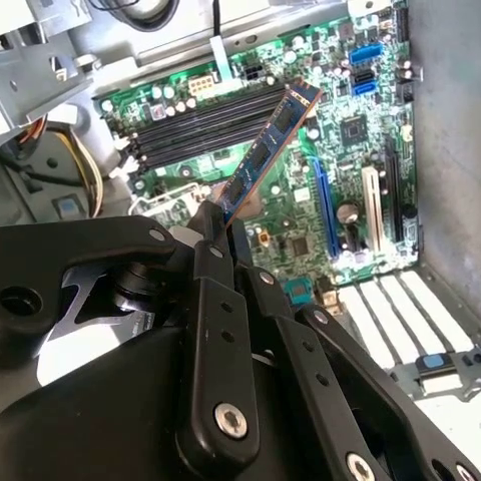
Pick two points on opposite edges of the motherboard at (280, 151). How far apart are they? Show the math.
Physical span ≈ 23.3 cm
Opposite edges: (250, 49), (322, 290)
Span in the image = √((322 - 250)² + (290 - 49)²) = 252 px
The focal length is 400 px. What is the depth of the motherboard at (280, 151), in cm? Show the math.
Depth = focal length × physical span / span in the image = 400 × 23.3 / 252 = 37.0 cm
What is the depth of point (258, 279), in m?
0.119
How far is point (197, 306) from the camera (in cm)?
8.8
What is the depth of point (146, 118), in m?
0.328
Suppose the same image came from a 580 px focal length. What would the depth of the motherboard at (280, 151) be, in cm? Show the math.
Depth = focal length × physical span / span in the image = 580 × 23.3 / 252 = 53.6 cm
